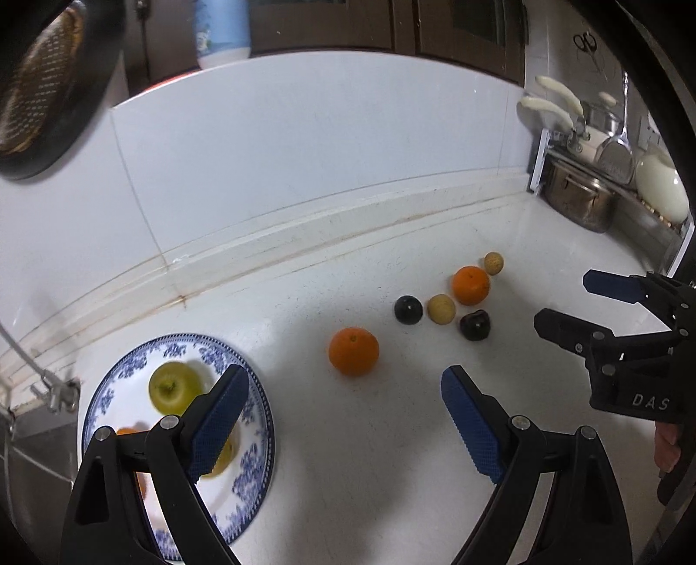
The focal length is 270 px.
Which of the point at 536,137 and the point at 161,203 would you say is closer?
the point at 161,203

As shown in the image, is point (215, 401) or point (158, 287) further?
point (158, 287)

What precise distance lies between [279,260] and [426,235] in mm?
205

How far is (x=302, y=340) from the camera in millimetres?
246

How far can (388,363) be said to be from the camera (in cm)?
22.3

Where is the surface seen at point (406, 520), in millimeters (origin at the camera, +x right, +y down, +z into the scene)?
(41, 153, 129)

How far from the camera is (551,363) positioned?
0.201 metres

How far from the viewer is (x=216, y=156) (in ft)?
0.753

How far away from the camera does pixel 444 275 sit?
0.301m

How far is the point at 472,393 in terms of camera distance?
8.5 centimetres

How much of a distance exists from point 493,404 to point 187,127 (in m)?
0.315

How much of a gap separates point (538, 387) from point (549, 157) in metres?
0.518

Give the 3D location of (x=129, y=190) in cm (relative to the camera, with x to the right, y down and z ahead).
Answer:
(-22.8, -11.1, 19.8)

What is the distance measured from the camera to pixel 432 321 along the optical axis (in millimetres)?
253

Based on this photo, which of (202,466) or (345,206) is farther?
(345,206)

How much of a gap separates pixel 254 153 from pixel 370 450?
0.301 metres

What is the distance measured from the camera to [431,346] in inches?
9.17

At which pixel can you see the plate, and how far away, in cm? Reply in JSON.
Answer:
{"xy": [257, 391], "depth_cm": 19.5}
